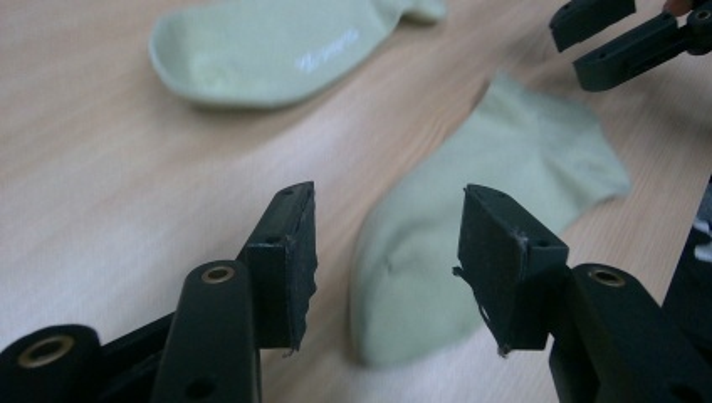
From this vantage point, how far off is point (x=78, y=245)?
The camera is 0.130 metres from point (x=78, y=245).
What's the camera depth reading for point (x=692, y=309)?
Approximately 0.203 metres.
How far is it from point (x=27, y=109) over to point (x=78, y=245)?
Looks like 0.066 metres.
